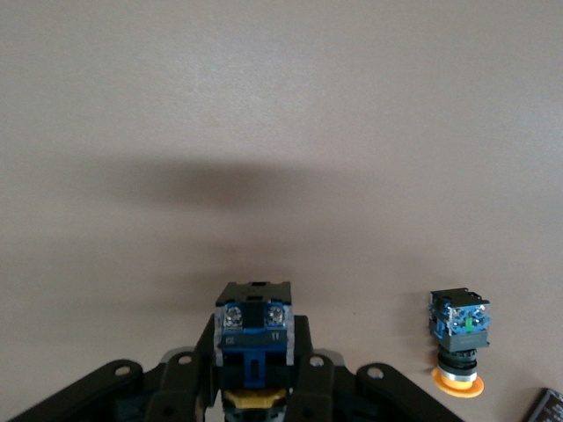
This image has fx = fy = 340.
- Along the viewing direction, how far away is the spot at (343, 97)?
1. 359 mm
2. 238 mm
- 2
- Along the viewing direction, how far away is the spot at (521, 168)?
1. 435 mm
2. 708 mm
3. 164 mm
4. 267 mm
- 4
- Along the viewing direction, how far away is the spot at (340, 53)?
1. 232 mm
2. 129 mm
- 1
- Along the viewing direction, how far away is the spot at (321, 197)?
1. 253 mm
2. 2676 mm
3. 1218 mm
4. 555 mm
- 1
